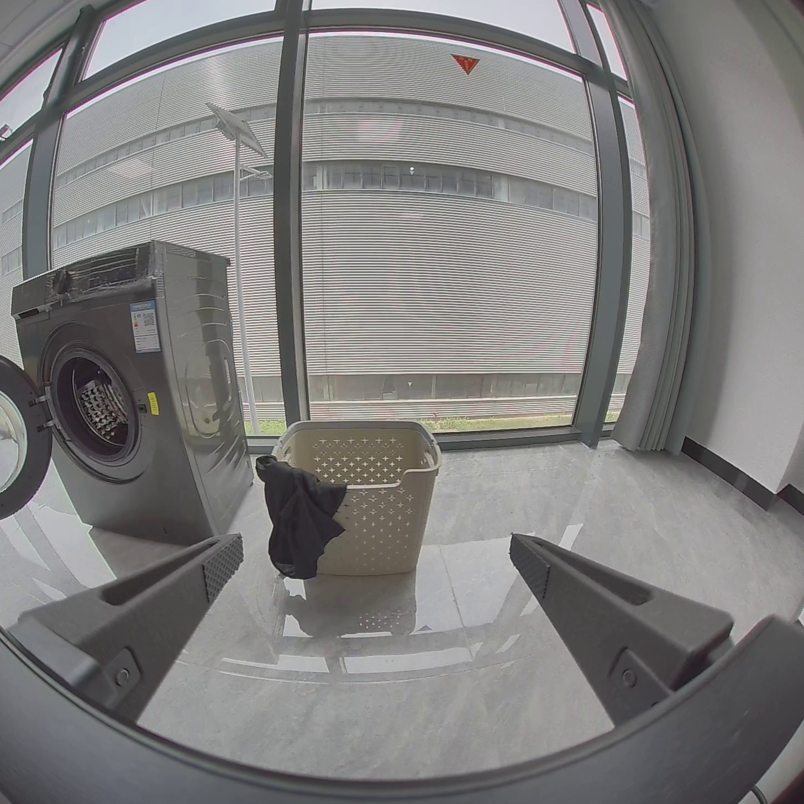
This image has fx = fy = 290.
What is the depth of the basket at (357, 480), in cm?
78.5
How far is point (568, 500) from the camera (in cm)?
91.0
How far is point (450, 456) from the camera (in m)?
1.259
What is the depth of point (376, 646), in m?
0.499
